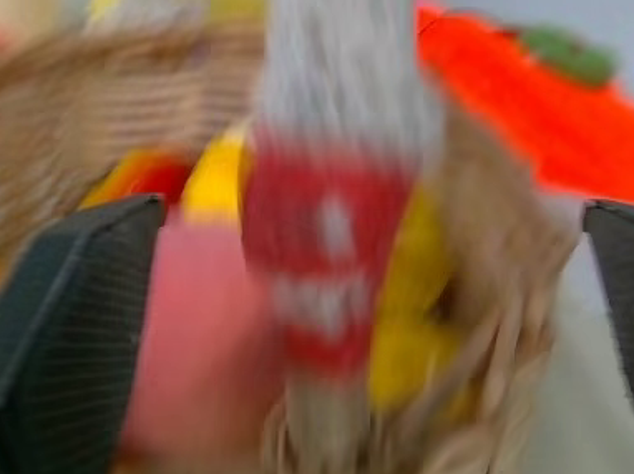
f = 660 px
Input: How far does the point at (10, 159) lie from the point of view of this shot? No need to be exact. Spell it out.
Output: Twenty-four centimetres.
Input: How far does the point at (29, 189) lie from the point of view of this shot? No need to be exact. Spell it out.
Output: Twenty-five centimetres.
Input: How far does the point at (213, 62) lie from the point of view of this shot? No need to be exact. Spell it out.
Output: Twenty-seven centimetres.
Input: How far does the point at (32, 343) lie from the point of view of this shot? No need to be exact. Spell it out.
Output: Six centimetres.
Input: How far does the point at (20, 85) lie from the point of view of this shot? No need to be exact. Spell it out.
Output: Twenty-four centimetres.
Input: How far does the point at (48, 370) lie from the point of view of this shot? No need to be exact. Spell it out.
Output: Six centimetres.
